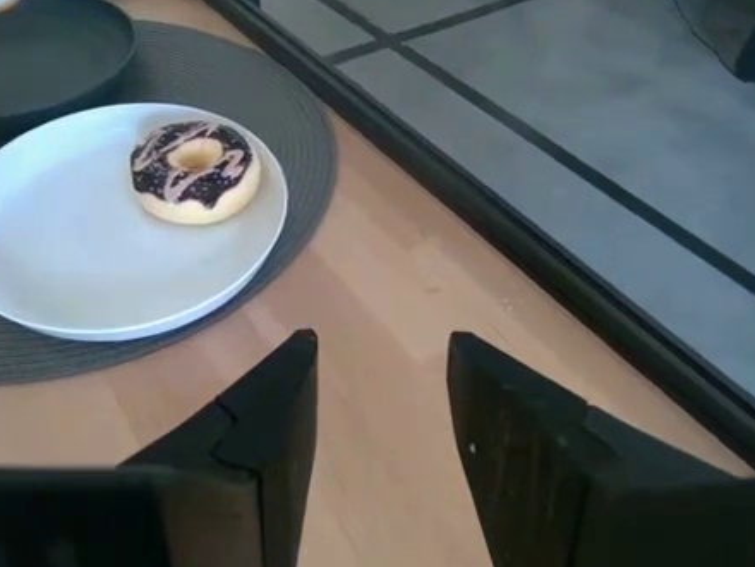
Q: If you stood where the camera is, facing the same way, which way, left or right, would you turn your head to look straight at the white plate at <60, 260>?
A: left
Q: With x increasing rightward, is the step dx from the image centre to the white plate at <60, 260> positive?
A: no
